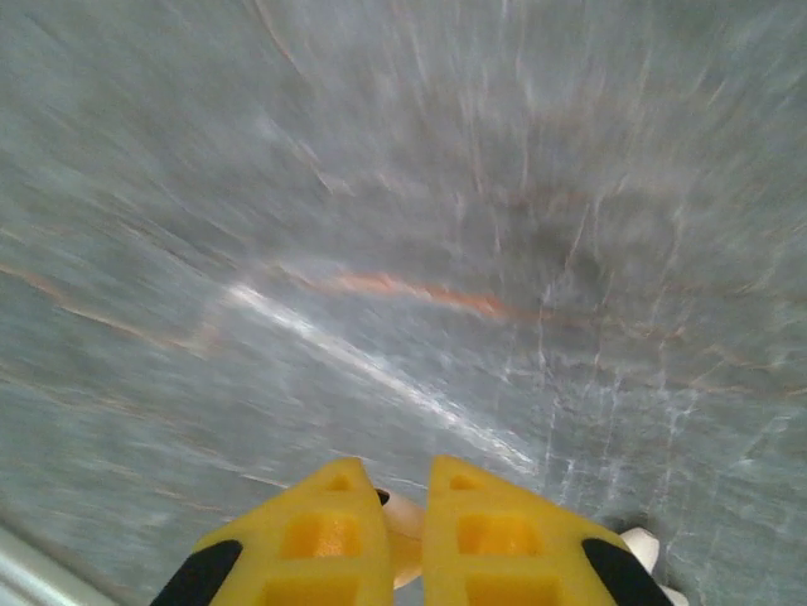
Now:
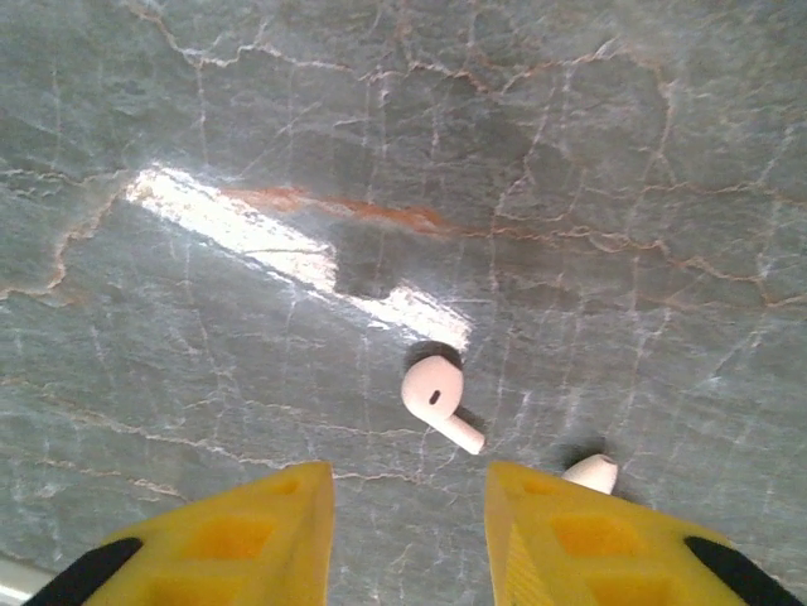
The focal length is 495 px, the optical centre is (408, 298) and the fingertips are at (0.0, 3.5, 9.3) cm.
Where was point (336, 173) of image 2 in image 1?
[421, 267]
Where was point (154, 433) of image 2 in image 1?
[252, 473]
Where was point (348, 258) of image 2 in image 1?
[425, 332]
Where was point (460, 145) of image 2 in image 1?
[516, 250]
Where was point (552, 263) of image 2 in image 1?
[591, 345]
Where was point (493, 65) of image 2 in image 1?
[541, 191]
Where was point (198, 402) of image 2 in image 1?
[292, 447]
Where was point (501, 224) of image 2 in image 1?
[547, 311]
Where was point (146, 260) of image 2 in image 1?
[274, 326]
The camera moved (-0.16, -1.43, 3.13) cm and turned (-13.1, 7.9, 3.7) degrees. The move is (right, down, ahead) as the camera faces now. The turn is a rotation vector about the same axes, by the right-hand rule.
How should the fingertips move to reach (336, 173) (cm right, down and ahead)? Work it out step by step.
In image 1: (421, 267)
Lens distortion: small
Without the rotation = (421, 267) rotated by (13.1, -7.9, -3.7) degrees = (345, 150)
Disparity in y = 150 − 173 = -23 px
Pixels from centre = 150 − 298 = -148 px
Depth = (focal length × move down − pixels from centre × move ahead) ÷ disparity = (495 × (-1.43) − (-148) × 3.13) ÷ (-23) = (-707.85 − (-463.24)) ÷ (-23) = -244.61 ÷ (-23) = 10.6 cm
Right of the camera = (x − centre x) × depth ÷ focal length = (336 − 408) × 10.6 ÷ 495 = -1.5 cm
Down from the camera = (y − centre y) × depth ÷ focal length = (173 − 298) × 10.6 ÷ 495 = -2.7 cm
From the fingertips = (right, down, depth) − fingertips = (-1.5, -2.7, 10.6) − (0.0, 3.5, 9.3) = (-1.5, -6.2, 1.3) cm
Would closing now pinch that exact spot? no
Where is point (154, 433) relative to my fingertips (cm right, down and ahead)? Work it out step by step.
In image 1: (252, 473)
Lens distortion: small
Without the rotation = (252, 473) rotated by (13.1, -7.9, -3.7) degrees = (192, 371)
Disparity in y = 371 − 433 = -62 px
Pixels from centre = 371 − 298 = 73 px
Depth = (focal length × move down − pixels from centre × move ahead) ÷ disparity = (495 × (-1.43) − 73 × 3.13) ÷ (-62) = (-707.85 − 228.49) ÷ (-62) = -936.34 ÷ (-62) = 15.1 cm
Right of the camera = (x − centre x) × depth ÷ focal length = (154 − 408) × 15.1 ÷ 495 = -7.7 cm
Down from the camera = (y − centre y) × depth ÷ focal length = (433 − 298) × 15.1 ÷ 495 = 4.1 cm
From the fingertips = (right, down, depth) − fingertips = (-7.7, 4.1, 15.1) − (0.0, 3.5, 9.3) = (-7.7, 0.6, 5.8) cm
Would closing now pinch that exact spot? no
